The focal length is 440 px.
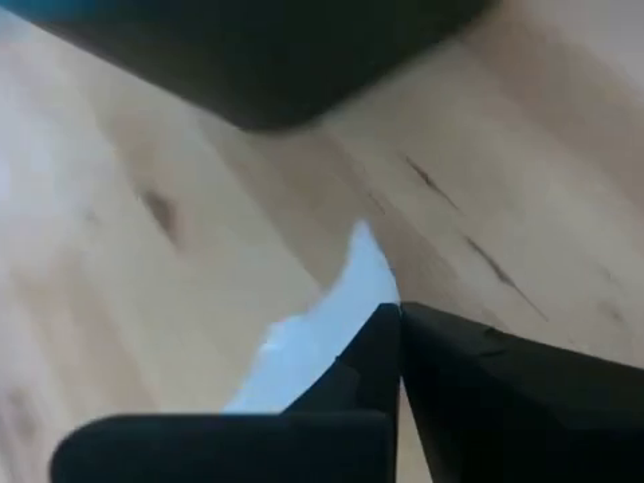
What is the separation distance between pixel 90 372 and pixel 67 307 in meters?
0.04

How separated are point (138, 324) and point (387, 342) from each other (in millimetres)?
160

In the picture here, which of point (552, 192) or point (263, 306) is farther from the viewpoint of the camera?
point (263, 306)

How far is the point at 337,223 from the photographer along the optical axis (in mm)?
177

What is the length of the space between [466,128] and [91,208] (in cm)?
19.0

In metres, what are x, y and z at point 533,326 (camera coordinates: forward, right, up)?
(0.140, 0.071, -0.029)

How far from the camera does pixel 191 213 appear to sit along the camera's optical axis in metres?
0.21

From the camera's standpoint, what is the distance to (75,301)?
22.4cm

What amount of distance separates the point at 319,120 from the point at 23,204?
18.2 centimetres

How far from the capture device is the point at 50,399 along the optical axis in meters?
0.22

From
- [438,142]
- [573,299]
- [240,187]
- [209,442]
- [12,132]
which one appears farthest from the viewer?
[12,132]

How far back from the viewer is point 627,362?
5.00 inches

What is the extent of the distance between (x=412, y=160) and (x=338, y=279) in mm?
55

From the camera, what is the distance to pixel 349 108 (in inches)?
7.34

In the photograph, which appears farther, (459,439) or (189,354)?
(189,354)

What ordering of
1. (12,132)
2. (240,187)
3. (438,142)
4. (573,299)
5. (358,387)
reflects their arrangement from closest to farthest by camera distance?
1. (358,387)
2. (573,299)
3. (438,142)
4. (240,187)
5. (12,132)

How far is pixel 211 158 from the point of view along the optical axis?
210 mm

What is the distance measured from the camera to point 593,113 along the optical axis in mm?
147

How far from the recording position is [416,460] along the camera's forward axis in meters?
0.14

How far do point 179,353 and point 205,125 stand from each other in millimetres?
108

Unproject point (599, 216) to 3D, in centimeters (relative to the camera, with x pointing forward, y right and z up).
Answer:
(13.9, 9.3, 0.8)

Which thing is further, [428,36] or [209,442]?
[428,36]

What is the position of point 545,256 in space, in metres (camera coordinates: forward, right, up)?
(0.143, 0.077, -0.005)
